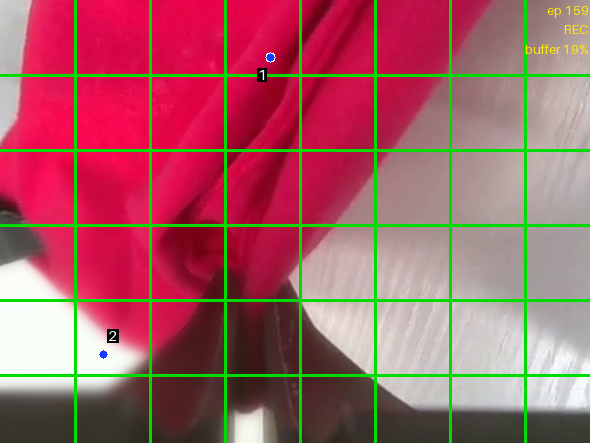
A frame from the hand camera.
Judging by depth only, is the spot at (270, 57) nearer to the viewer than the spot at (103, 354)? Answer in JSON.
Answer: {"value": true}
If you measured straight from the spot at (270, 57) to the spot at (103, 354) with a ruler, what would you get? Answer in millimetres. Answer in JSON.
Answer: {"value_mm": 193}
